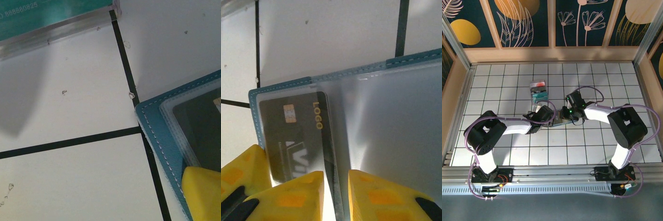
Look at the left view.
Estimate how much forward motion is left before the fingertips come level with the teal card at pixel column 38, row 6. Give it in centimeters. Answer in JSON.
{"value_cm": 5.8}
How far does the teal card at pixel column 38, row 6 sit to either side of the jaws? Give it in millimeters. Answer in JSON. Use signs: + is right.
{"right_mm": -30}
